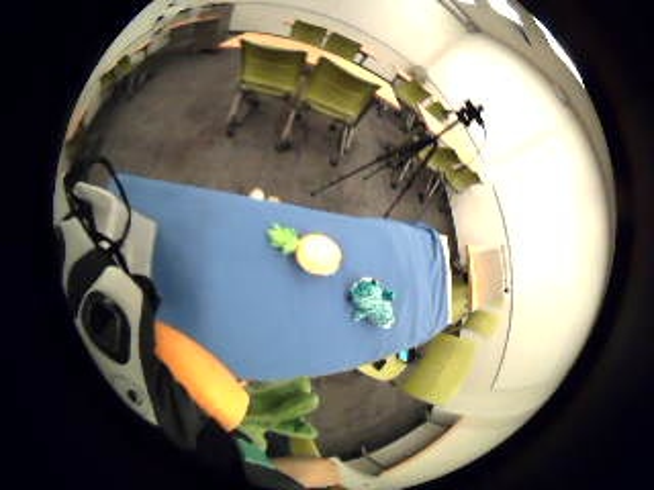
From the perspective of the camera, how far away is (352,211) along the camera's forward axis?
4.718ft

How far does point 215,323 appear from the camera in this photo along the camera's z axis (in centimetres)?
24.9

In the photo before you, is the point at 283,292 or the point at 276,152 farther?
the point at 276,152

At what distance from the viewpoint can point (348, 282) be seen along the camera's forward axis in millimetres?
422

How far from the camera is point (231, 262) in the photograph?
300 mm

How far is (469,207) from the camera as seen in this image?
6.808ft

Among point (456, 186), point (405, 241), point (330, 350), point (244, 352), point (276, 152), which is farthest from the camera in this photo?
point (456, 186)

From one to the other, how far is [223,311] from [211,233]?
0.569ft

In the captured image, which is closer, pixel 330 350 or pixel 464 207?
pixel 330 350

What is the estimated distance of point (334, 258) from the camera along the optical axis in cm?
34.5

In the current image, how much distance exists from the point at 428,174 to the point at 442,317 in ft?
8.200

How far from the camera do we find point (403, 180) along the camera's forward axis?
6.107ft

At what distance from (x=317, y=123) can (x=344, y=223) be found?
1679 mm

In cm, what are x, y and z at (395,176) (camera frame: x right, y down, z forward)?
(82.8, -77.7, 184.9)

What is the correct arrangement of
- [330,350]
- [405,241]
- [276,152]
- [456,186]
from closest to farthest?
1. [330,350]
2. [405,241]
3. [276,152]
4. [456,186]

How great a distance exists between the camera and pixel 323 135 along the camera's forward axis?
1525mm

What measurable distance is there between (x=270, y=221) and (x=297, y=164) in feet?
3.757

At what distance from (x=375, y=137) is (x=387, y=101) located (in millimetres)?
1156

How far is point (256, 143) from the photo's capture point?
3.880 ft

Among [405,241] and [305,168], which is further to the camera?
[305,168]

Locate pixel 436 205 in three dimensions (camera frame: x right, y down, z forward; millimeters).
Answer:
(1702, -504, 2190)

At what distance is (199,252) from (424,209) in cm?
240.0

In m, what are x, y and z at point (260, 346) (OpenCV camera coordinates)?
(-0.161, 0.249, 0.279)
